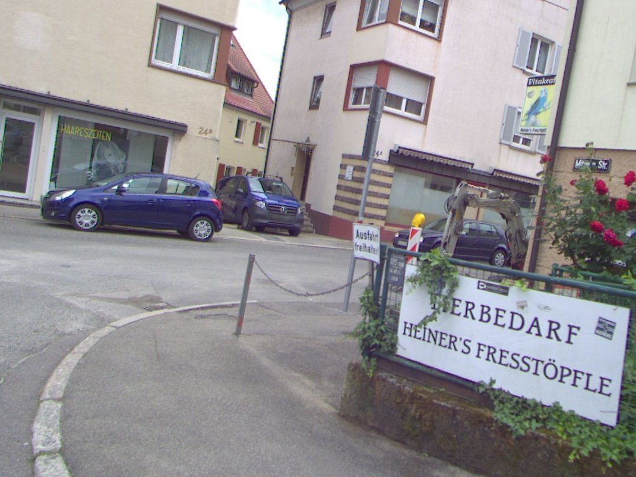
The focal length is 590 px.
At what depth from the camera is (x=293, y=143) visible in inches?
910

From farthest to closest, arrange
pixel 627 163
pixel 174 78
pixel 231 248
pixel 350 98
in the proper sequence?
pixel 350 98
pixel 174 78
pixel 231 248
pixel 627 163

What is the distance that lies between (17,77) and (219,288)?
9.48m

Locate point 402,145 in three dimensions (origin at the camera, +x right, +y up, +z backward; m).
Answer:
(3.01, 3.18, -20.52)

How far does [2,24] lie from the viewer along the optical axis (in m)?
15.1

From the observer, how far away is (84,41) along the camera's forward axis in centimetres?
1582

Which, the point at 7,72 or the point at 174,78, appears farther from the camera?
the point at 174,78

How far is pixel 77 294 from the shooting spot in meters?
8.07

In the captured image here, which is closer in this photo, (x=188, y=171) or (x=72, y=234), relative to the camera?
(x=72, y=234)

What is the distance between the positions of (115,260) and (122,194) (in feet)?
11.1

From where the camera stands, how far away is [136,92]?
54.4ft

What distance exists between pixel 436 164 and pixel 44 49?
12751 mm

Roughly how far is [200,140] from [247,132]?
18.5 m

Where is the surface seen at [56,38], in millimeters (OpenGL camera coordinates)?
(-6638, 4915, -15566)

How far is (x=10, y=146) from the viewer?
19276mm

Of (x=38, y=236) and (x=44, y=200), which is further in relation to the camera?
(x=44, y=200)

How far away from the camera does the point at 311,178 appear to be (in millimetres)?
23685

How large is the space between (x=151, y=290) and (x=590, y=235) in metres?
6.18

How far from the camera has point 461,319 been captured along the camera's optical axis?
356 centimetres

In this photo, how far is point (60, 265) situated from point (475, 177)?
16347 millimetres

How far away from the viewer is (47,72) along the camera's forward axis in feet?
51.2

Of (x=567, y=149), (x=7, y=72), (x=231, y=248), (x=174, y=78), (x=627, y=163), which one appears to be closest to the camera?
(x=627, y=163)

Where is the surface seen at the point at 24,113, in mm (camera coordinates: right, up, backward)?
(-9150, 3791, -19278)
